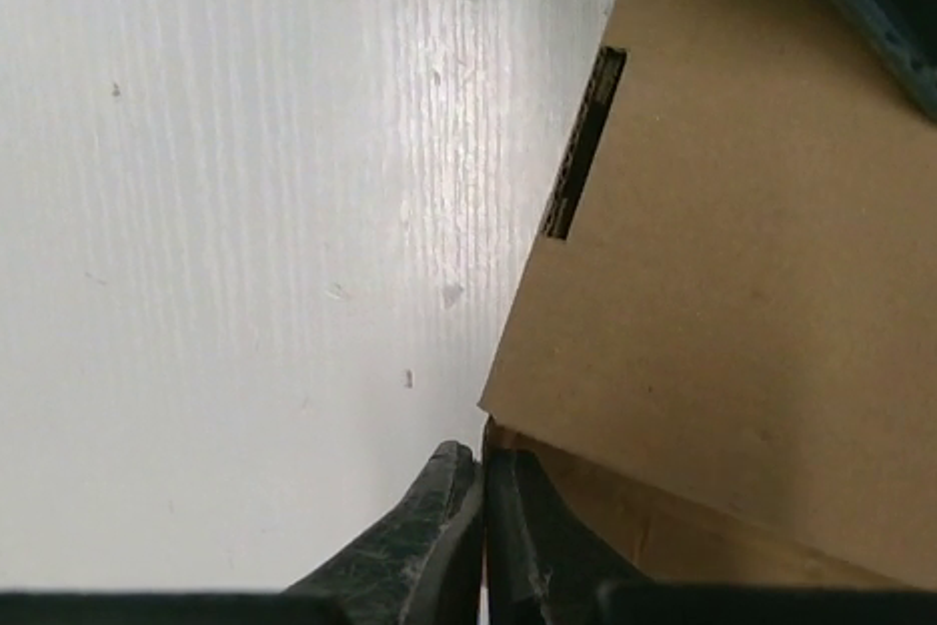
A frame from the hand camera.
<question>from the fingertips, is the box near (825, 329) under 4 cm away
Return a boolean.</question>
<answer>false</answer>
